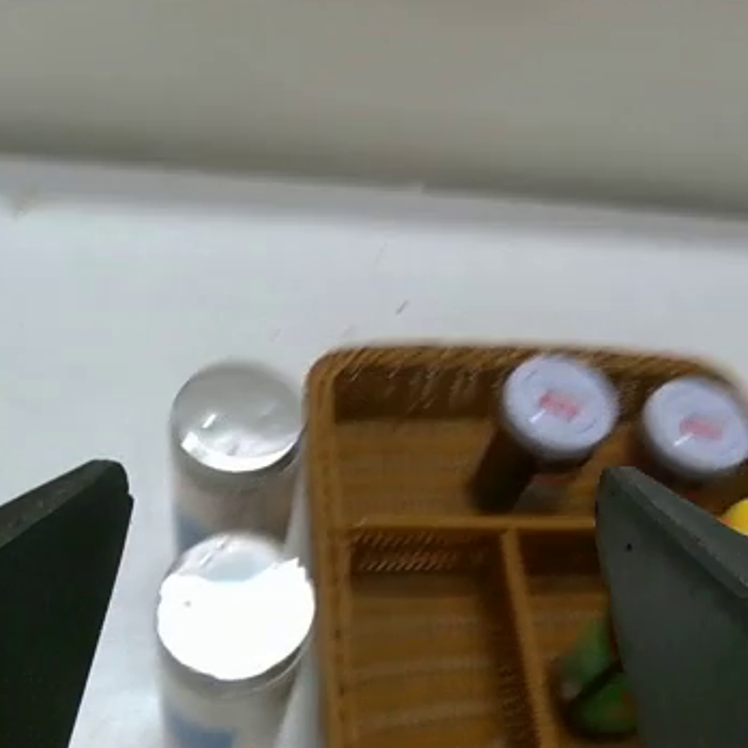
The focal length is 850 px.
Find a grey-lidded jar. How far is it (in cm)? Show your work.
Pixel: (235, 413)
Edges: (173, 459), (298, 453)
Apparent size = sqrt((298 - 173)^2 + (459 - 453)^2) = 125 px
Real size: about 5.2 cm
Distance = focal length * real size / apparent size = 850 * 5.2 / 125 = 35.4 cm
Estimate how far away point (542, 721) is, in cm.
39.6
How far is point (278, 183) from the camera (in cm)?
69.5
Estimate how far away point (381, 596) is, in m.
0.475
